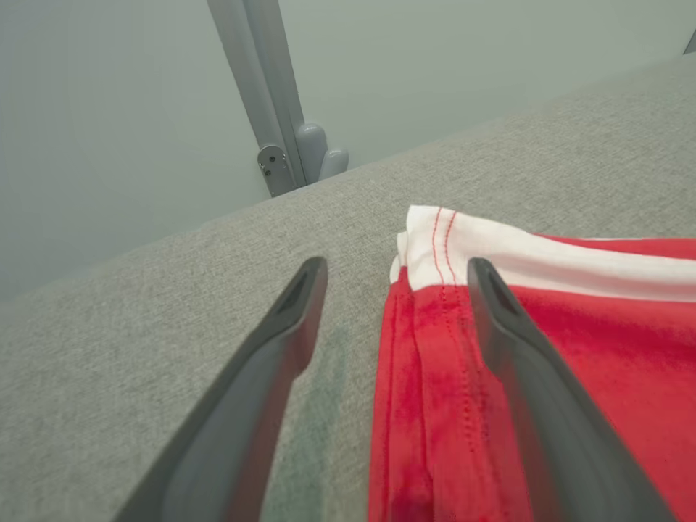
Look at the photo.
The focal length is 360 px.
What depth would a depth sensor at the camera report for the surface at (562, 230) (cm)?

16.1

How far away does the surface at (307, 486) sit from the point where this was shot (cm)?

10.6

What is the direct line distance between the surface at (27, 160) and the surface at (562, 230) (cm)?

48.7

